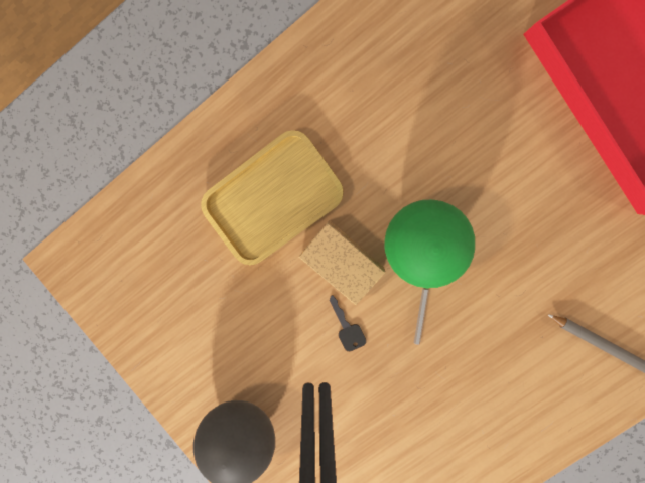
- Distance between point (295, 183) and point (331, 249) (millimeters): 63 mm
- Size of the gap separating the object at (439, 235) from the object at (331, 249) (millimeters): 8 mm
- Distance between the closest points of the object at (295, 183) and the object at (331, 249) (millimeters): 6 mm
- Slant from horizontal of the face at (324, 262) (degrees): 0°
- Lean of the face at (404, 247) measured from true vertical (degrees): 51°
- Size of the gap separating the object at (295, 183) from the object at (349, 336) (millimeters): 58 mm
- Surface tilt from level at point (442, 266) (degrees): 23°
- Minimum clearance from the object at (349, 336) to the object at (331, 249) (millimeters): 11 mm
